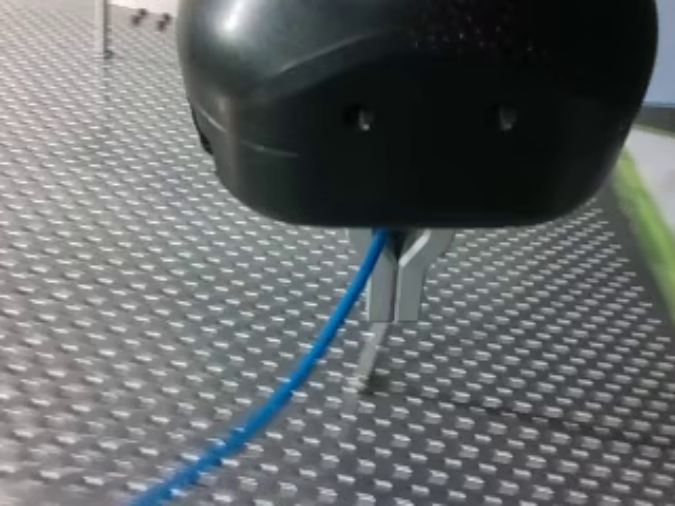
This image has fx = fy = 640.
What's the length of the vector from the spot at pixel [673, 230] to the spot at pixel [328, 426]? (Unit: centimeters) 45.0cm.
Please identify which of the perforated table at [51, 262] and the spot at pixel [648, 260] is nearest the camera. The perforated table at [51, 262].
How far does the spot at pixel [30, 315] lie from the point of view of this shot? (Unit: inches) 14.6in.
